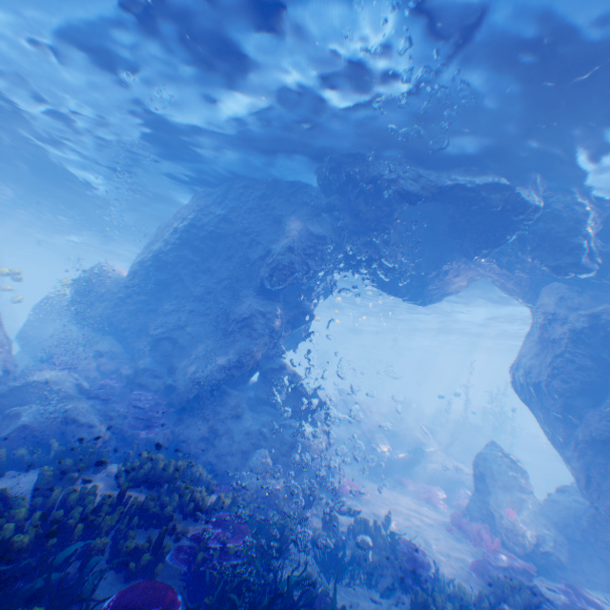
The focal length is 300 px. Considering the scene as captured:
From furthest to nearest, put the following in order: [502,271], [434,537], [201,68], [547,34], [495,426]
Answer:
[495,426]
[502,271]
[434,537]
[201,68]
[547,34]

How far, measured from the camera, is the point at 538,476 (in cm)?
2578

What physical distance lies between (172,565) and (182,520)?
151 cm

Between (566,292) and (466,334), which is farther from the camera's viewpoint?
(466,334)

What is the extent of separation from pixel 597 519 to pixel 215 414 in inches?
538

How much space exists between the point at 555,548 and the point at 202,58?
1874 cm

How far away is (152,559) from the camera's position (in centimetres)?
545

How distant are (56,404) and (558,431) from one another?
1759cm

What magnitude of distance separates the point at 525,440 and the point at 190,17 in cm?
4633

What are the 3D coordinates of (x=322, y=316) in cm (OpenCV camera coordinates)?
(275, 186, 4756)

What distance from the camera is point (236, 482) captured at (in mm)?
9758

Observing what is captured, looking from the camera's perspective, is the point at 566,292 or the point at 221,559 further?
the point at 566,292

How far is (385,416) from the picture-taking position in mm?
28375

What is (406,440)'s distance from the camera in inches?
915

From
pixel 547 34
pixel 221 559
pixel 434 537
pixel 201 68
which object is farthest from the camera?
pixel 434 537

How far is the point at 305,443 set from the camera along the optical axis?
1186 cm

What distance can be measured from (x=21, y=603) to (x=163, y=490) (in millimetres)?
4165

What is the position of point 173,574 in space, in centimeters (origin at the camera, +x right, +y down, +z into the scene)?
(-237, 487, 551)

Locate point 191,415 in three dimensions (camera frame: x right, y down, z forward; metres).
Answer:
(-4.43, 4.28, 11.87)

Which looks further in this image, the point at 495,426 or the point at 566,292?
the point at 495,426

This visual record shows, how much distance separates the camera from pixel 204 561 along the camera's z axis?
18.3 feet

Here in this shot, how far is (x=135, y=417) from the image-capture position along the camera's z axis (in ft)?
35.5

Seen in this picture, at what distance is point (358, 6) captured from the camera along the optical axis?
20.7 ft
